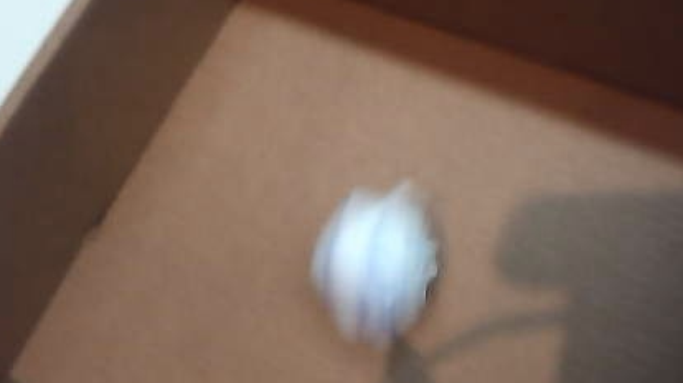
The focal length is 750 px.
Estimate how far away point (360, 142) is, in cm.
25.3
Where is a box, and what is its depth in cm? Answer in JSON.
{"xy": [574, 7], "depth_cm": 21.6}
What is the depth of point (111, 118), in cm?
25.2
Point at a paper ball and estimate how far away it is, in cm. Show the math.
Position in the image: (376, 246)
Endpoints: (312, 264), (436, 264)
Span in pixels = 436 - 312 = 124 px
Actual span: about 3.6 cm
Distance from the camera = focal length * actual span / span in pixels = 750 * 3.6 / 124 = 21.8 cm
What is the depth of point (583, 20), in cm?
21.9
